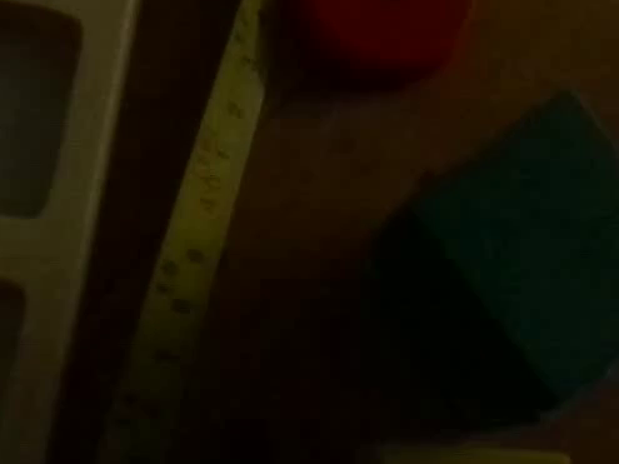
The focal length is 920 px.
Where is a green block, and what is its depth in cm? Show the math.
Location: (543, 264)
Endpoints: (457, 172), (611, 372)
Apparent span = sqrt((611 - 457)^2 + (372 - 172)^2) = 252 px
Actual span ≈ 3.4 cm
Depth = focal length * actual span / apparent span = 920 * 3.4 / 252 = 12.4 cm
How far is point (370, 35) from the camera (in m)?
0.181
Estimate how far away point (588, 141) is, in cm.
12.7
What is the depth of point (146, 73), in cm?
18.2
